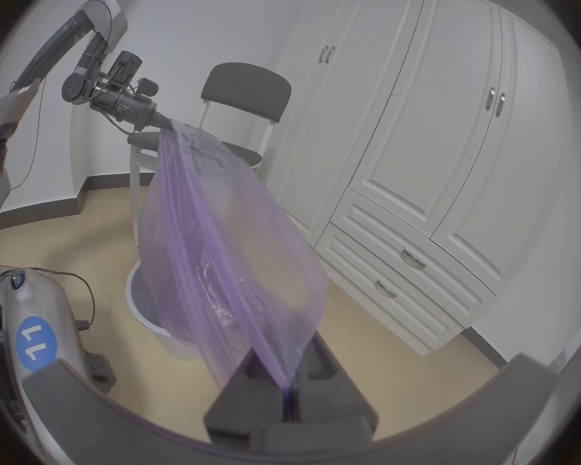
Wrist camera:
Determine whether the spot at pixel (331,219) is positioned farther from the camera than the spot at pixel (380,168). Yes.
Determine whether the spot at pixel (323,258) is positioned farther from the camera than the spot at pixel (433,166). Yes.
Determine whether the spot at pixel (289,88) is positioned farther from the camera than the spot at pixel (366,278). No.
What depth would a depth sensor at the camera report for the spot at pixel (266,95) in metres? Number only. 0.566
